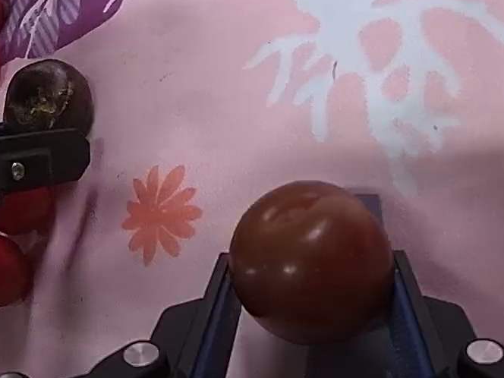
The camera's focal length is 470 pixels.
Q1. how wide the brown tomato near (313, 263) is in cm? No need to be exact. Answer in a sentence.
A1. To fit around the brown tomato near (313, 263), the fingers should spread 4 centimetres.

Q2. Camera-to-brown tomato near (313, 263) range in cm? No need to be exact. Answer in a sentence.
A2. The scene depth at the brown tomato near (313, 263) is 10 centimetres.

